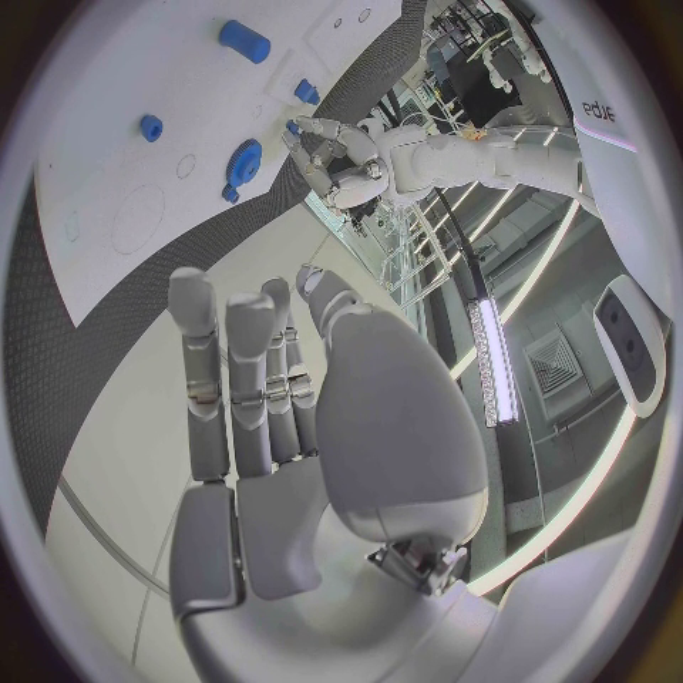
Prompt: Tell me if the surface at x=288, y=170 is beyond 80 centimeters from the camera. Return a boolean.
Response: False

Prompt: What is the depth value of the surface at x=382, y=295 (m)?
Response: 1.147 meters.

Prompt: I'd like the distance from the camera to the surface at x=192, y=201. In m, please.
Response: 0.174 meters.

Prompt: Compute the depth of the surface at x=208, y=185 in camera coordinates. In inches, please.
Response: 7.2 inches.

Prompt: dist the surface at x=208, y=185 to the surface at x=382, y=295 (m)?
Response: 1.069 meters.

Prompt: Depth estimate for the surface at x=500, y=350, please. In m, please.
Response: 0.483 meters.

